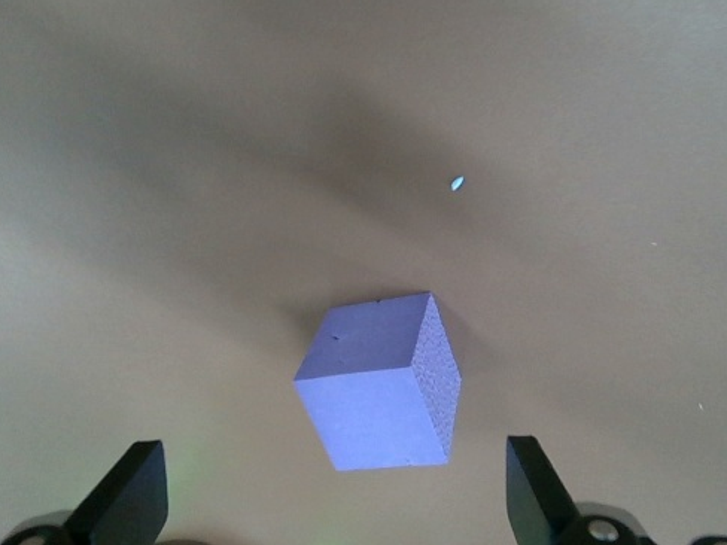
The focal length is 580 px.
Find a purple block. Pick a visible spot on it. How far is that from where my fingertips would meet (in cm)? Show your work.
Where the fingertips would meet: pixel (336, 447), depth ≈ 16.4 cm
Purple block: pixel (379, 375), depth ≈ 25.0 cm
Forward = object depth - fingertip depth = 25.0 - 16.4 = 8.6 cm
Right of the fingertips ≈ 1.3 cm
Down from the fingertips ≈ 0.0 cm
Straight-line distance = sqrt(forward^2 + right^2 + down^2) = sqrt(8.6^2 + 1.3^2 + 0.0^2) = 8.7 cm
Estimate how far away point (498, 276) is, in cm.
28.1
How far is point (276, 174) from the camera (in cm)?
28.1
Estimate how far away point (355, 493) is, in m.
0.383
